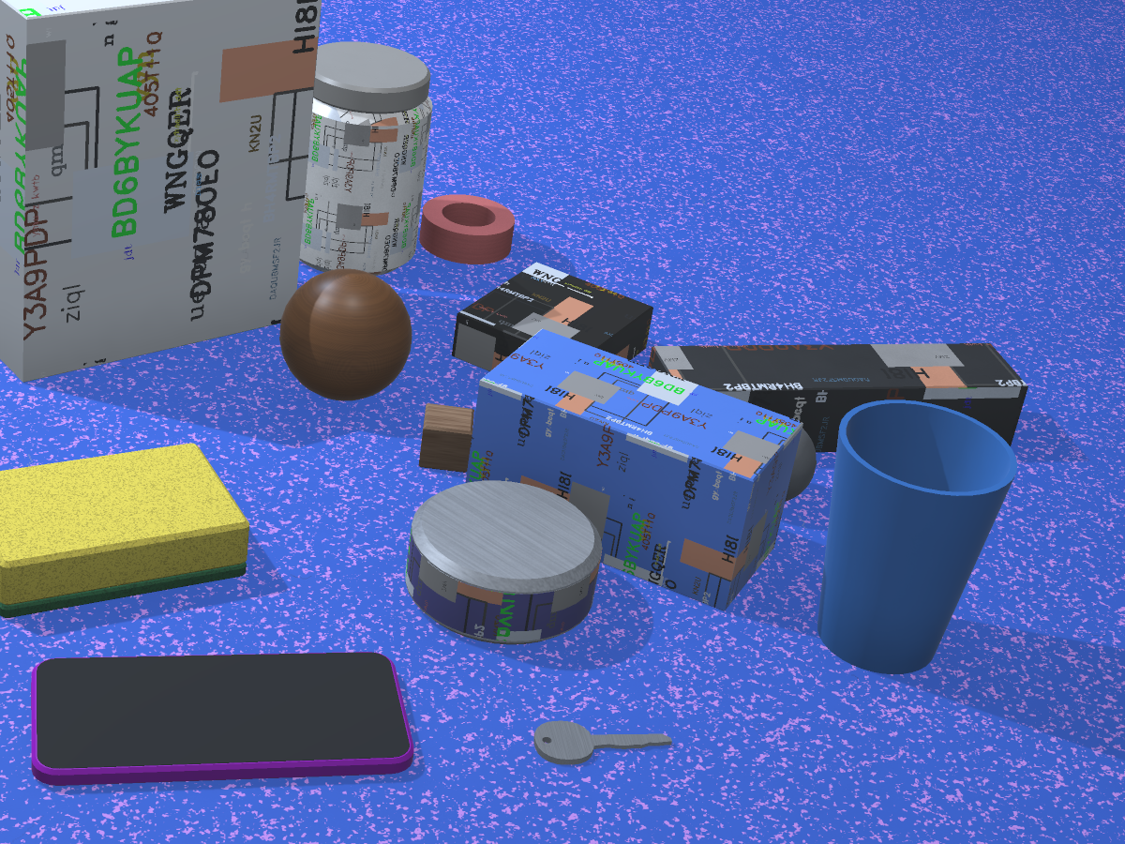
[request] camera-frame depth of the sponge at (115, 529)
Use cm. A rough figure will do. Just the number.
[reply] 88
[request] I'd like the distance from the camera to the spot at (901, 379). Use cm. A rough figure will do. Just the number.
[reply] 107
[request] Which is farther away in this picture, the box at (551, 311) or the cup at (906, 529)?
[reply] box
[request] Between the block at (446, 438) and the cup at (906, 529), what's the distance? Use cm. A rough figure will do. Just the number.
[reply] 24
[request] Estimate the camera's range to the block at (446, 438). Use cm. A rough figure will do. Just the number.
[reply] 100
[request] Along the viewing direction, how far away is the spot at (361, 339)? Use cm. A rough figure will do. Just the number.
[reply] 101
